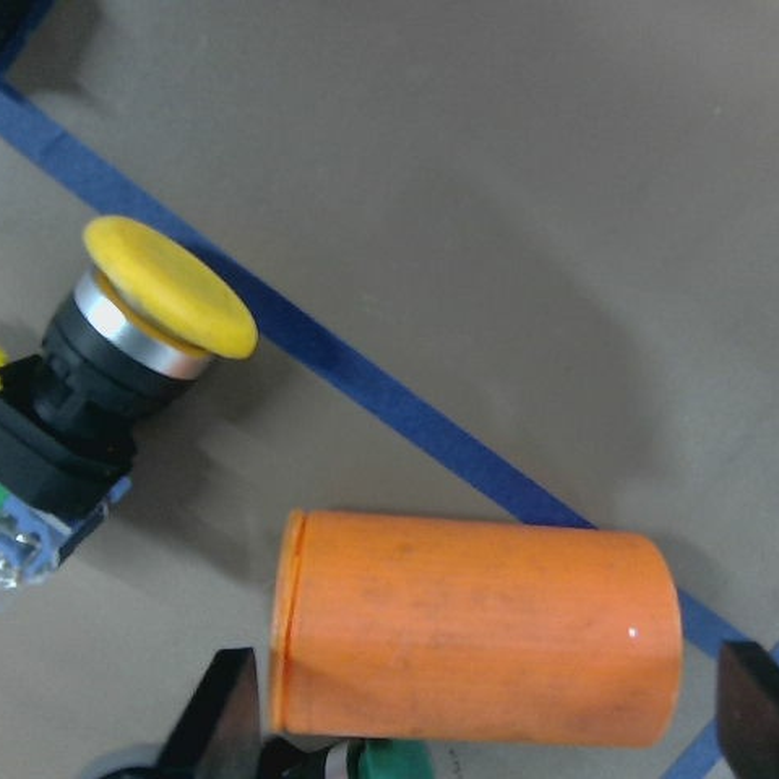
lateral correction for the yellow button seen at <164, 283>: 6.1cm to the left
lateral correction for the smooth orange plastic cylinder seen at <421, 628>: 1.3cm to the left
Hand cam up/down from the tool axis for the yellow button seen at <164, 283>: up
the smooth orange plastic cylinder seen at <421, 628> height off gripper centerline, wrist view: 1.3cm up
